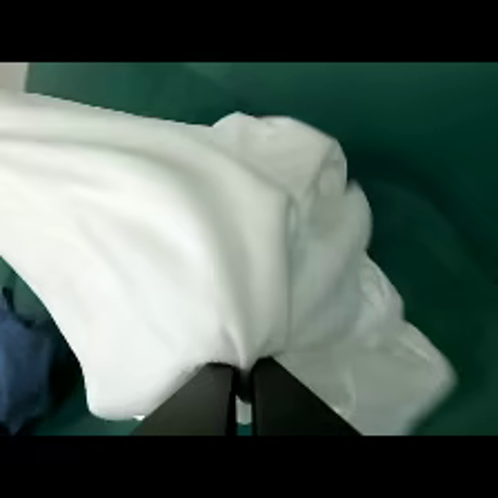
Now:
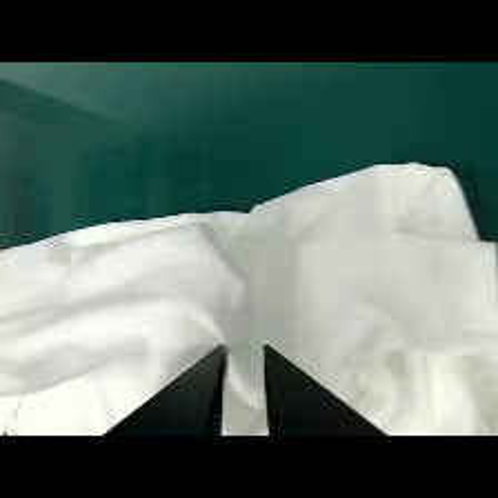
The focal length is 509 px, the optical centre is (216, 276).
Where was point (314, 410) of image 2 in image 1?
on the gripper
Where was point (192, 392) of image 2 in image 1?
on the gripper
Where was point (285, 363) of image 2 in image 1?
on the gripper
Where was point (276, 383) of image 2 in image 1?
on the gripper
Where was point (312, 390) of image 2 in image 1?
on the gripper
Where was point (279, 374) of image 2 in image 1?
on the gripper
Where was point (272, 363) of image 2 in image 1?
on the gripper
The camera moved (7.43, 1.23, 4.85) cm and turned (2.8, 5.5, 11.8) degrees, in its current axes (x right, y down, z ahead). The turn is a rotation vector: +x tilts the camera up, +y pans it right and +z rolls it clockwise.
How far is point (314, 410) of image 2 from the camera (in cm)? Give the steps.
Match in image 1: it moves with the camera, so can't triangulate
Depth ≈ 13.8 cm
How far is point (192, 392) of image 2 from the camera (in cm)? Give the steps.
Match in image 1: it moves with the camera, so can't triangulate
Depth ≈ 15.2 cm
